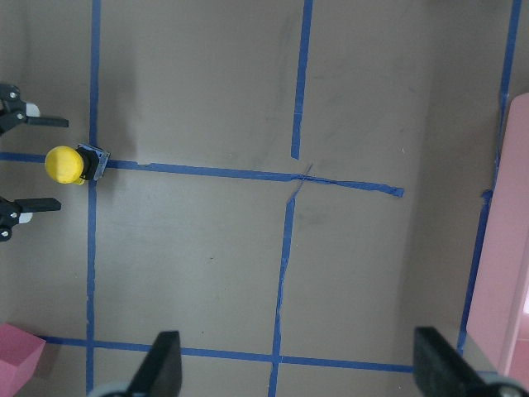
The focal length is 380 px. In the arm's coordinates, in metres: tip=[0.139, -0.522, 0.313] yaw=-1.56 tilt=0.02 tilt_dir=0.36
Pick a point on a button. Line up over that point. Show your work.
Button: at (68, 164)
Going straight down, the gripper lands at: (279, 224)
Gap right in the image ≈ -0.213 m
Gap up in the image ≈ 0.078 m
Image right, in the arm's axes = (cos(yaw), sin(yaw)) = (cos(-1.56), sin(-1.56)) = (0.011, -1.000)
Image up, in the arm's axes = (-sin(yaw), cos(yaw)) = (1.000, 0.011)
Move = gap right × image right + gap up × image up = -0.213 × (0.011, -1.000) + 0.078 × (1.000, 0.011) = (0.076, 0.214) m
Target = tip + move = (0.139, -0.522) + (0.076, 0.214) = (0.215, -0.308) m
Length of the move = √(0.076² + 0.214²) = 0.227 m
Lined up to begin with (within 0.02 m)? 0.227 ≥ 0.02, so no
